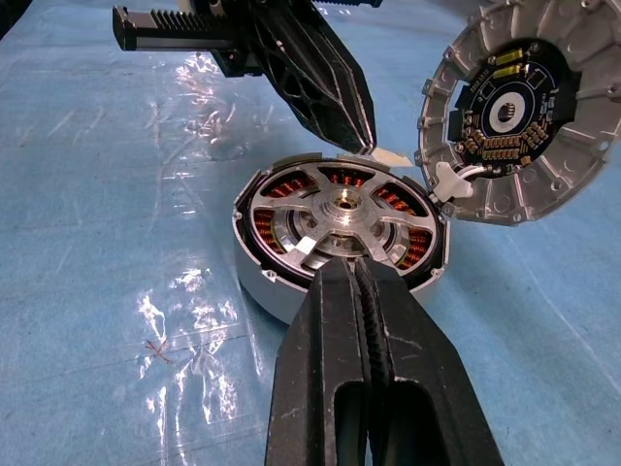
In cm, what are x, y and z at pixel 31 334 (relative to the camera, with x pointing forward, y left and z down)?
(15.2, 11.1, 4.0)

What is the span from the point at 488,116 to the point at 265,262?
10.9cm

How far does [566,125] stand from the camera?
0.411 ft

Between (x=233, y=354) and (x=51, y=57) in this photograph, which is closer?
(x=233, y=354)

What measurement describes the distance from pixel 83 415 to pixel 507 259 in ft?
0.686

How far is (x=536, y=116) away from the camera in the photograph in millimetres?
138

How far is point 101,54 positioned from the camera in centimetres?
34.6

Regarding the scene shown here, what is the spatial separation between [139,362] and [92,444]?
3.0 cm

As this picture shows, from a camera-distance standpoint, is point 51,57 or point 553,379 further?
point 51,57

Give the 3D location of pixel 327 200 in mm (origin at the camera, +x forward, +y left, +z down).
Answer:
(162, -9, -15)

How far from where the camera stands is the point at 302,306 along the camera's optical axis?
7.8cm

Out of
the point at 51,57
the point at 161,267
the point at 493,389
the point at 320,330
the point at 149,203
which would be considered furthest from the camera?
the point at 51,57

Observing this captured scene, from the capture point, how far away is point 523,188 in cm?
13.7

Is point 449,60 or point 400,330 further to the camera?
point 449,60

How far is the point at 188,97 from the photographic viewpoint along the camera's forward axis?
0.992 feet

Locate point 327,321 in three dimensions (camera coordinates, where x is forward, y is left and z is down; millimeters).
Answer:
(69, -4, 15)

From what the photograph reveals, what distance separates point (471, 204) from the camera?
158 mm

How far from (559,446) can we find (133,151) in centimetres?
26.6

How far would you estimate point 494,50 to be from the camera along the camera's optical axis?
0.499 feet

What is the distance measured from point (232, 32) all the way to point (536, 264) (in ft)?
0.631

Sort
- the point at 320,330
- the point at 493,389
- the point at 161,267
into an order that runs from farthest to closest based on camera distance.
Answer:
the point at 161,267 → the point at 493,389 → the point at 320,330

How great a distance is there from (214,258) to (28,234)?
0.309 feet

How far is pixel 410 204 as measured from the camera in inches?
6.99
